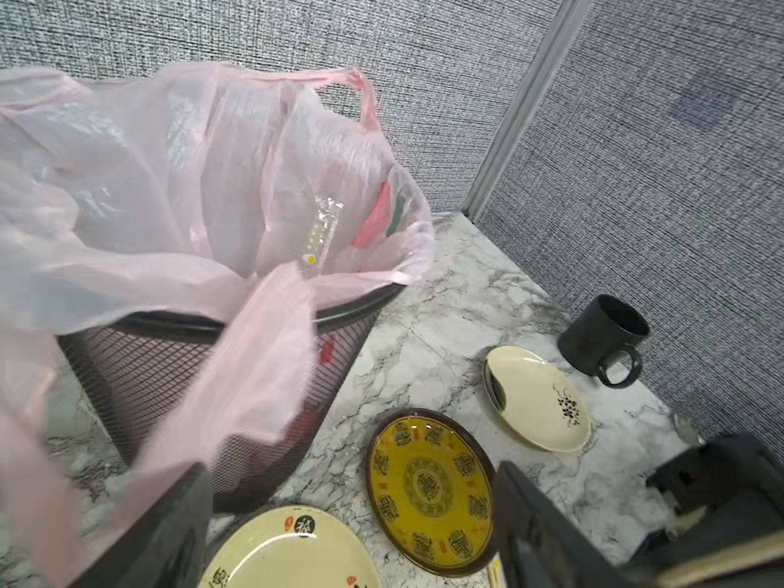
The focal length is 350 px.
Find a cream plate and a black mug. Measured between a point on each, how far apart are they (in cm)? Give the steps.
Cream plate: pixel (542, 409), depth ≈ 47.3 cm
Black mug: pixel (608, 328), depth ≈ 50.8 cm
Difference across the image ≈ 15.1 cm
Depth difference = 50.8 - 47.3 = 3.5 cm
Total distance = √(difference across the image² + depth difference²) = √(15.1² + 3.5²) = 15.5 cm
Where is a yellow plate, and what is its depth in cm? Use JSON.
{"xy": [430, 471], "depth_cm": 37.5}
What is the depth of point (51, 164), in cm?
17.8
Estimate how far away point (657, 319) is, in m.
0.61
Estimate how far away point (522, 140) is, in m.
0.76
